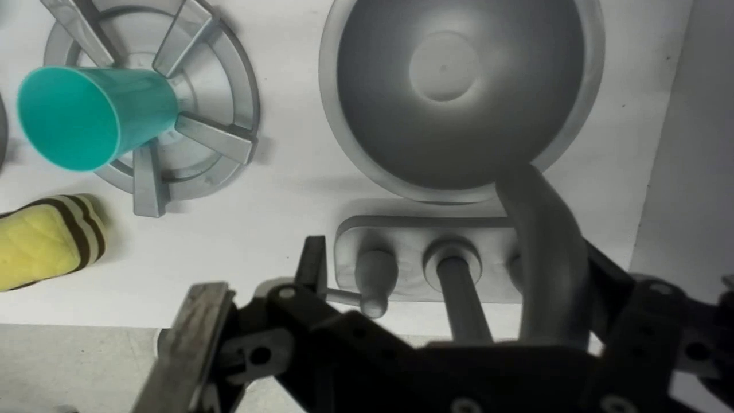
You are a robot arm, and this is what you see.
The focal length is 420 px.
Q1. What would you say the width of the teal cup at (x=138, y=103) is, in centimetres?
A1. 5.0 cm

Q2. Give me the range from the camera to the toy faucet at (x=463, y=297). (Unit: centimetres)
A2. 23.1 cm

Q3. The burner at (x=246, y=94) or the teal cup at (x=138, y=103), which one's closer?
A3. the teal cup

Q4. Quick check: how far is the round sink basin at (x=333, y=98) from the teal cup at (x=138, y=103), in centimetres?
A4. 10.5 cm

